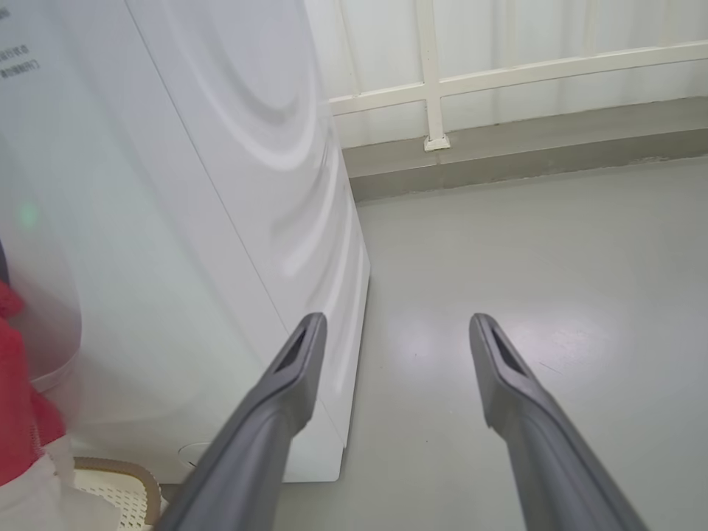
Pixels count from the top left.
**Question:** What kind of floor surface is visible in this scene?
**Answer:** The floor is a smooth, plain grey surface with a slight sheen.

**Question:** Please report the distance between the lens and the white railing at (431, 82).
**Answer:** I'd say 984mm.

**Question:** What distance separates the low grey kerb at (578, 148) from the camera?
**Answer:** Roughly 895mm from the viewpoint.

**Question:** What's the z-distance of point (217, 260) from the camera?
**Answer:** Around 245mm.

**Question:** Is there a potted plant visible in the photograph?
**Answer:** No, there is no potted plant in view.

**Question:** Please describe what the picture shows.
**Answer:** Two grey gripper fingers extend into view near a large white appliance, with red and white fabric and part of a light-coloured basket at the lower left and a white railing in the background.

